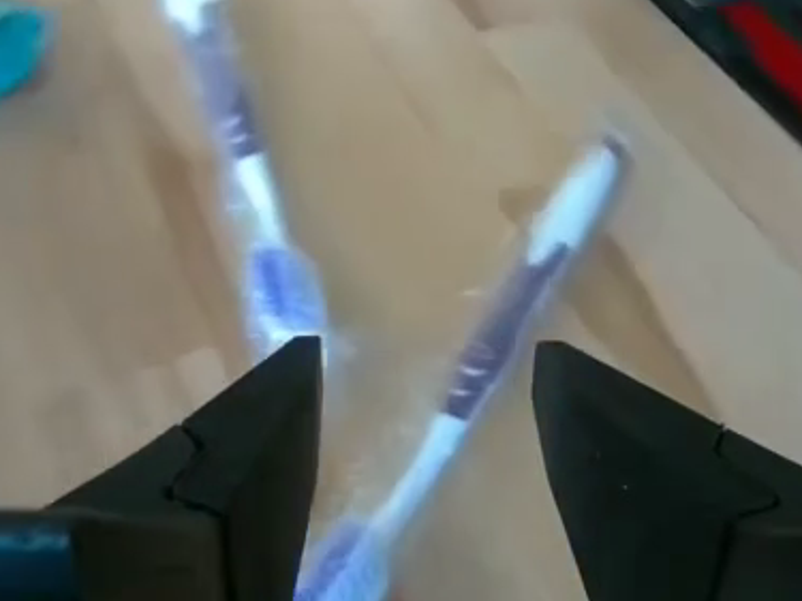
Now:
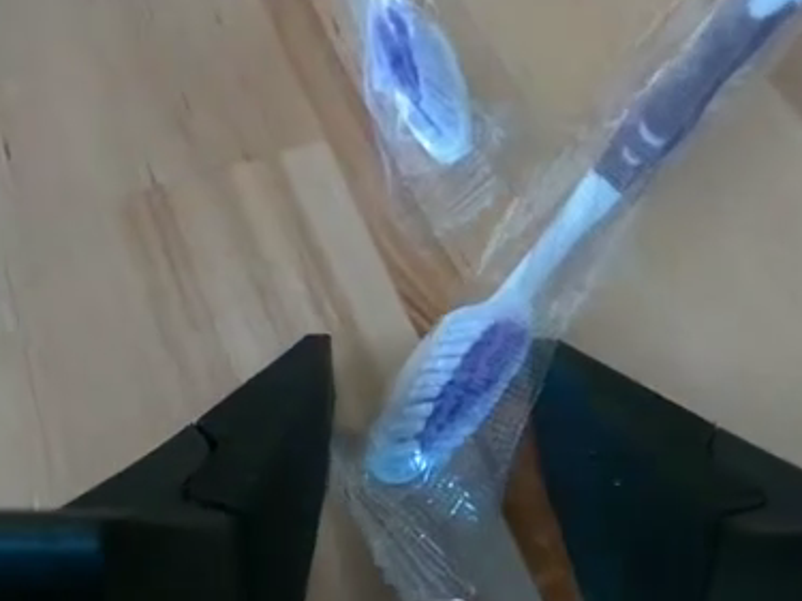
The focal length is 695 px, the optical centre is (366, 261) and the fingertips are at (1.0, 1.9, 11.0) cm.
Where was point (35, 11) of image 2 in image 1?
out of view
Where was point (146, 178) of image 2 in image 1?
[63, 384]
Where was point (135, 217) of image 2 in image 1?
[53, 416]
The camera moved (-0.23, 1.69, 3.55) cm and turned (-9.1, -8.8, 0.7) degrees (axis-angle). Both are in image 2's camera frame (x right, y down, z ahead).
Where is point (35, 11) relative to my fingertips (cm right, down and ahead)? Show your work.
Same point in image 1: out of view, so can't triangulate
Depth ≈ 13.6 cm
Right of the camera = (x - centre x) × depth / focal length = (35 - 366) × 13.6 / 695 = -6.5 cm
Down from the camera = (y - centre y) × depth / focal length = (11 - 261) × 13.6 / 695 = -4.9 cm
Offset = (right, down, depth) - fingertips = (-6.5, -4.9, 13.6) - (1.0, 1.9, 11.0) = (-7.5, -6.8, 2.6) cm
Is that point where the fingertips would close? no
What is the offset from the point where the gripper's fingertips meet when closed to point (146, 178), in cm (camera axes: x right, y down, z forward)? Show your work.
Same point in image 1: (63, 384)
Lens distortion: small
Without the rotation = (63, 384) rotated by (9.1, 8.8, -0.7) degrees = (187, 272)
Disparity in y = 272 - 178 = 94 px
Pixels from centre = 272 - 261 = 11 px
Depth = (focal length × move down - pixels from centre × move ahead) / disparity = (695 × 1.69 - 11 × 3.55) / 94 = (1174.55 - 39.05) / 94 = 1135.5 / 94 = 12.1 cm
Right of the camera = (x - centre x) × depth / focal length = (146 - 366) × 12.1 / 695 = -3.8 cm
Down from the camera = (y - centre y) × depth / focal length = (178 - 261) × 12.1 / 695 = -1.4 cm
Offset = (right, down, depth) - fingertips = (-3.8, -1.4, 12.1) - (1.0, 1.9, 11.0) = (-4.8, -3.3, 1.1) cm
Is that point where the fingertips would close? no
